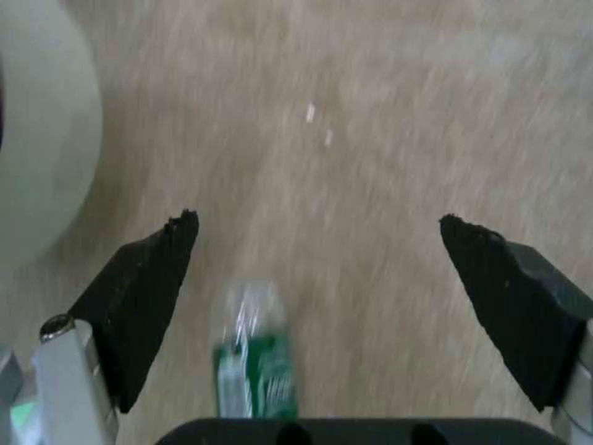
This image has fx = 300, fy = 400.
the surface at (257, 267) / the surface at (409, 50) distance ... 25.7 cm.
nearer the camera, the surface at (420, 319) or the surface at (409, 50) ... The surface at (420, 319).
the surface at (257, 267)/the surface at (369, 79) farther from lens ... The surface at (369, 79).
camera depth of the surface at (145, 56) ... 37.6 cm.
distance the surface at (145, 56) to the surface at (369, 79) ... 27.8 cm.
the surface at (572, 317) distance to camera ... 6.9 cm.
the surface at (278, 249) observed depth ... 29.1 cm.
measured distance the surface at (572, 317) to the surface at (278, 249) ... 23.6 cm.
